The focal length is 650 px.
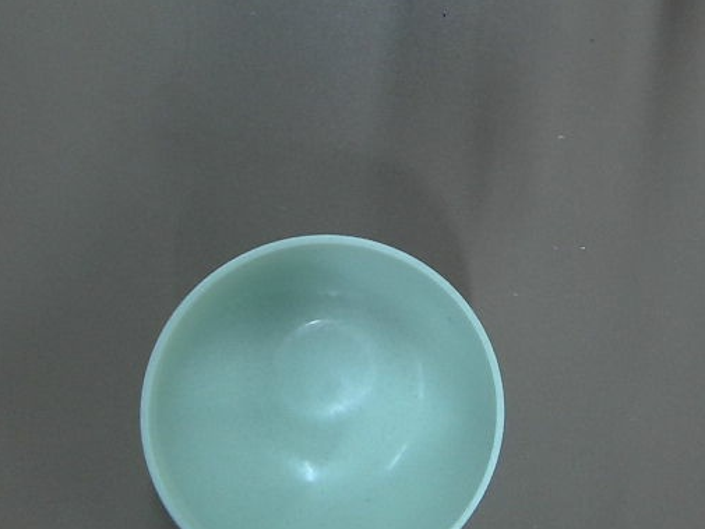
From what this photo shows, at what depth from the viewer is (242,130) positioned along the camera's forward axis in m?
0.29

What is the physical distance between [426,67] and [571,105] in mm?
70

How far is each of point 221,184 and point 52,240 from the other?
7.8 centimetres

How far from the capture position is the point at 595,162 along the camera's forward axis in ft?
0.97

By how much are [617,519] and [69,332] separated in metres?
0.27

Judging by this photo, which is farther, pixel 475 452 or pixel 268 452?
pixel 268 452

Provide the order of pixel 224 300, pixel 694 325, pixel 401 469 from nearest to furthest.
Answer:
pixel 224 300 < pixel 401 469 < pixel 694 325

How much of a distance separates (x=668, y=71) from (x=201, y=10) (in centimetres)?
21.5

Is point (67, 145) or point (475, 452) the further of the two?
point (67, 145)

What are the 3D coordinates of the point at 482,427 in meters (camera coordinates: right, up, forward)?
(0.051, -0.064, 0.252)

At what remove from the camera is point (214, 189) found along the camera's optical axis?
29.2 cm

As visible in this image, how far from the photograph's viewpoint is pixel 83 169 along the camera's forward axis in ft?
0.95

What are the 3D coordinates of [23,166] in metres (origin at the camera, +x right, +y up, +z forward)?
(-0.145, 0.043, 0.288)

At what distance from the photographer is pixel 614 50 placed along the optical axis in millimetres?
292

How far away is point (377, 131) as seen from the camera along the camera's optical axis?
0.29 m

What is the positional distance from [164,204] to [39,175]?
5.5 centimetres

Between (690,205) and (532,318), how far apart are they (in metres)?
0.09

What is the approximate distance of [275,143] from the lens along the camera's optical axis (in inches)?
11.47

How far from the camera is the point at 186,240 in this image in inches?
11.54

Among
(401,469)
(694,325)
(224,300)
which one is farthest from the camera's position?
(694,325)

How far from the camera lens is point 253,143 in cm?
29.1

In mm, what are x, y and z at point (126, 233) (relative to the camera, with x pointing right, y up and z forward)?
(-101, 14, 292)

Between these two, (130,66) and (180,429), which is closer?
(180,429)
